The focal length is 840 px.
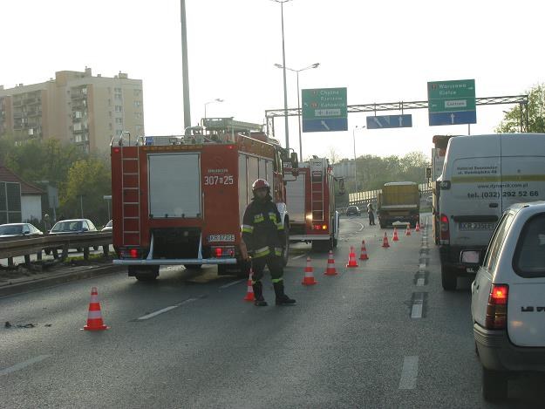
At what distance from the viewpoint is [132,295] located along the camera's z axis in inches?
569

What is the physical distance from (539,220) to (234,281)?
11.4 metres

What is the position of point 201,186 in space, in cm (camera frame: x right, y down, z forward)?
(-138, -36, 1648)

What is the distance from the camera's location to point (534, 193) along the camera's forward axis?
504 inches

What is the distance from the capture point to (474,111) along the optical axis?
143 feet

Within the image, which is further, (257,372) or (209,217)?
(209,217)

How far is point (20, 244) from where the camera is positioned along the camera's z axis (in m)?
18.0

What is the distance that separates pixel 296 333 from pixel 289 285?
18.9ft

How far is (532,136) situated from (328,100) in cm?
3275

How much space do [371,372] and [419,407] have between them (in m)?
1.28

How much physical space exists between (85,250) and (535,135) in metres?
12.7

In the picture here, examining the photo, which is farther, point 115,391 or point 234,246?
point 234,246

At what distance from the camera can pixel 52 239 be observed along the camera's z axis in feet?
65.5

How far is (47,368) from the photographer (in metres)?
7.78

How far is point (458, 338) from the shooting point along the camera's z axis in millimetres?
8891

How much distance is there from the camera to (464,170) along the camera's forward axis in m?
12.9

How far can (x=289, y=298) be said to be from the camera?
12625mm

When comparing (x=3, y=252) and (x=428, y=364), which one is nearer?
(x=428, y=364)

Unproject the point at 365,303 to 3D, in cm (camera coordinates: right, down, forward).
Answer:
(137, 144, 1232)

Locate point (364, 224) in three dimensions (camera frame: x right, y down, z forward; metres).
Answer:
(6.74, 1.48, 62.00)

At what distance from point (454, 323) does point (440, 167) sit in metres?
20.8

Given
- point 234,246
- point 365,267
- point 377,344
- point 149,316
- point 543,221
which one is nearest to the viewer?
point 543,221

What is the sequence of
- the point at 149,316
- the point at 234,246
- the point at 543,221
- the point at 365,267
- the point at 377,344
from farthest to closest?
the point at 365,267
the point at 234,246
the point at 149,316
the point at 377,344
the point at 543,221
